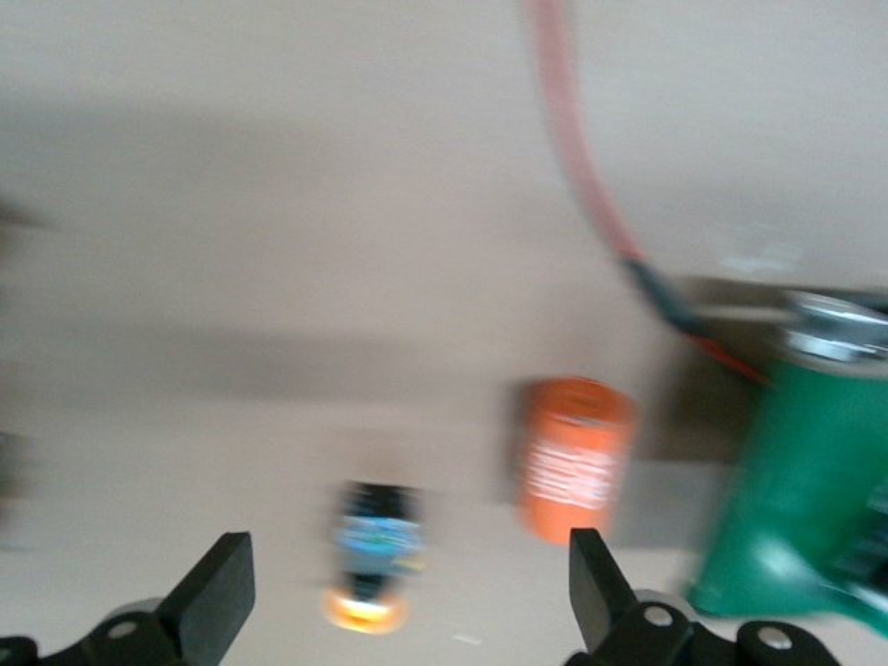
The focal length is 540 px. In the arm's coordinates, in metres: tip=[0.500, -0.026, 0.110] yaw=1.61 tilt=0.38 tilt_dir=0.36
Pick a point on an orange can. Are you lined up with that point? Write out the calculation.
Orange can: pixel (580, 423)
Going straight down, the gripper lands at: (397, 359)
Offset right in the picture: about 0.084 m
Offset up in the picture: about -0.022 m
Picture right, in the arm's axes = (cos(yaw), sin(yaw)) = (cos(1.61), sin(1.61)) = (-0.039, 0.999)
Picture up, in the arm's axes = (-sin(yaw), cos(yaw)) = (-0.999, -0.039)
Move = offset right * picture right + offset up * picture up = 0.084 * (-0.039, 0.999) + (-0.022) * (-0.999, -0.039) = (0.019, 0.085) m
Target = tip + move = (0.500, -0.026) + (0.019, 0.085) = (0.519, 0.059) m
Distance to move = sqrt(0.019^2 + 0.085^2) = 0.087 m
Lined up (within 0.02 m)? 0.087 >= 0.02, so no
